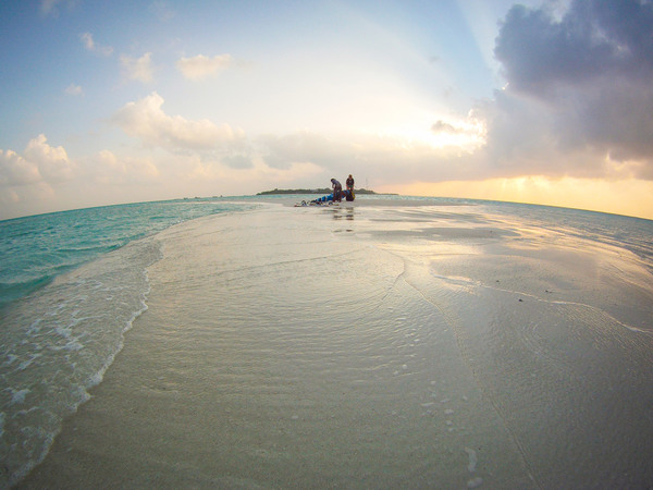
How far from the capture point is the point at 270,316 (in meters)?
3.38

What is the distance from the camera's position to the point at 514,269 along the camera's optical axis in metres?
5.47

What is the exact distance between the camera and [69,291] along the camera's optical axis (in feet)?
15.6

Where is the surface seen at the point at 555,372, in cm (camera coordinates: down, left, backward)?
(109, -196, -226)

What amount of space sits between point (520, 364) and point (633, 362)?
3.65ft

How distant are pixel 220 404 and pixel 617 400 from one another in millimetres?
2971

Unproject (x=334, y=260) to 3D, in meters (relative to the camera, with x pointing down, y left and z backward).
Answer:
(0.36, -0.19, -6.02)

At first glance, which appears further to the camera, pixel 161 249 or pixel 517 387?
pixel 161 249

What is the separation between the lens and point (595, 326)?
10.3 feet

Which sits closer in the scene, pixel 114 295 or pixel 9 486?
pixel 9 486

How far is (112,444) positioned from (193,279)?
142 inches

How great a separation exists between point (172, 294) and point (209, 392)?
107 inches

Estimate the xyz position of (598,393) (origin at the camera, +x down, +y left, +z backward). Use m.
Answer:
(1.15, -2.09, -2.04)

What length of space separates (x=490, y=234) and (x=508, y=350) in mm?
9184

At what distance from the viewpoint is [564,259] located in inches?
258

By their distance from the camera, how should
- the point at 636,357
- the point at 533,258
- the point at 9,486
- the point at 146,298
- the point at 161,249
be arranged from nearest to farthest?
the point at 9,486 < the point at 636,357 < the point at 146,298 < the point at 533,258 < the point at 161,249

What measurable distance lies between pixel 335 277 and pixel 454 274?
2270 mm

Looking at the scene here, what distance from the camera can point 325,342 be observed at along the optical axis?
278 cm

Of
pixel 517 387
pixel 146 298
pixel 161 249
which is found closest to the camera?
pixel 517 387

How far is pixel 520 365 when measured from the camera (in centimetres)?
236

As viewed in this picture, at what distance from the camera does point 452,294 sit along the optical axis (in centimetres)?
406

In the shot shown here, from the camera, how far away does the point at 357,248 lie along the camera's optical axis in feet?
23.8
